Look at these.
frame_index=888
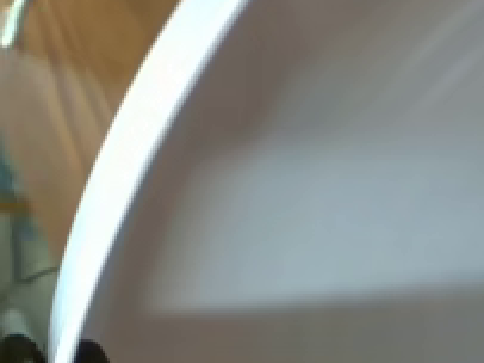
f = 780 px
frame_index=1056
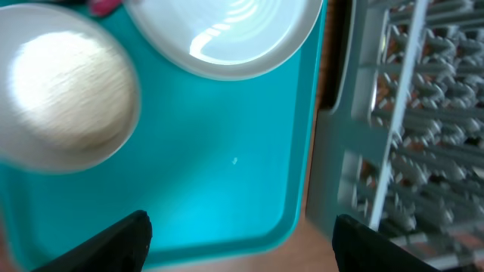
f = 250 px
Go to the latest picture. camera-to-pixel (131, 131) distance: 22.2 centimeters.
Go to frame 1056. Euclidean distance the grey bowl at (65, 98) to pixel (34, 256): 16.7 centimeters.
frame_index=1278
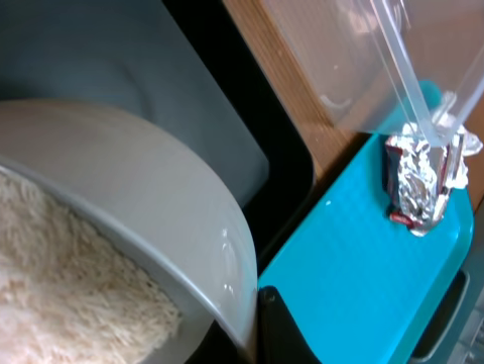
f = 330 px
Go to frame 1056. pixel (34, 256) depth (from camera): 24.5 centimeters.
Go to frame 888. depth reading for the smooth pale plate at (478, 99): 13.3 centimeters.
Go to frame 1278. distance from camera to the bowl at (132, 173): 7.1 centimeters.
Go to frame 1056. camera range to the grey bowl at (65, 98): 21.3 centimeters.
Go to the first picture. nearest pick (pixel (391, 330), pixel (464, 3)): Pixel (464, 3).
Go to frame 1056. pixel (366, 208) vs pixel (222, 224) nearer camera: Pixel (366, 208).
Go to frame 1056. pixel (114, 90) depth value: 21.8 centimeters.
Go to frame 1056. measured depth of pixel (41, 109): 21.2 centimeters.
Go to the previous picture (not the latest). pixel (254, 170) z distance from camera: 29.1 centimeters.
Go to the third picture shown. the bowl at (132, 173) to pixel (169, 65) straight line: 16.1 centimeters.
